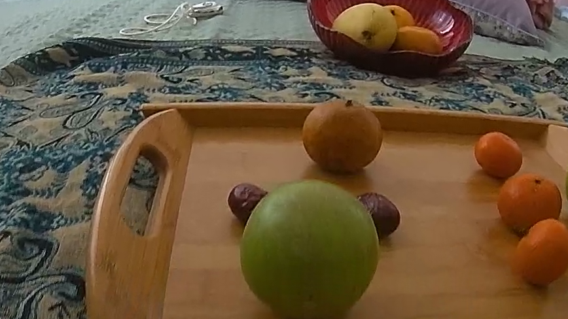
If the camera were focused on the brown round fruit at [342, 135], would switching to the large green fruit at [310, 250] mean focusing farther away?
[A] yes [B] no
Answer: [B] no
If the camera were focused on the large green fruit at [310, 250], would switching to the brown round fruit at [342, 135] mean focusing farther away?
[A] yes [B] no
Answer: [A] yes
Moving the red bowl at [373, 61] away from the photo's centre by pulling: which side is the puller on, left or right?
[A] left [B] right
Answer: [B] right
